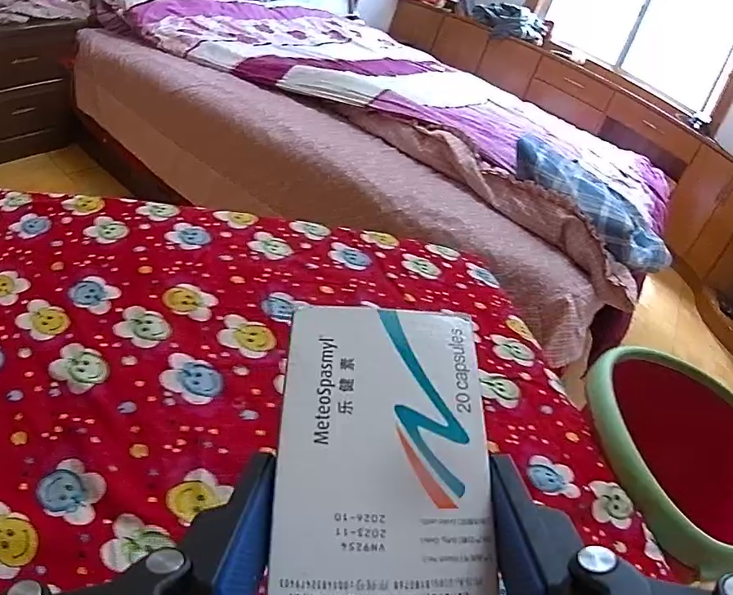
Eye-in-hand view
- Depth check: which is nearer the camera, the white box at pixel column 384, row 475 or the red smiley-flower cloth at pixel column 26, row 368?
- the white box
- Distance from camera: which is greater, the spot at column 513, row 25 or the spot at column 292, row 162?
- the spot at column 513, row 25
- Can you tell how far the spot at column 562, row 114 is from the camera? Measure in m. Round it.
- approximately 2.9 metres
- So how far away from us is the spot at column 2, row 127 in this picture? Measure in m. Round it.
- approximately 1.4 metres
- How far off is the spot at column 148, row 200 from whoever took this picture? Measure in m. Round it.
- approximately 1.4 metres
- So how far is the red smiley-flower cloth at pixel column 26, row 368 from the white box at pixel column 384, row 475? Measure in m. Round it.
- approximately 0.3 metres
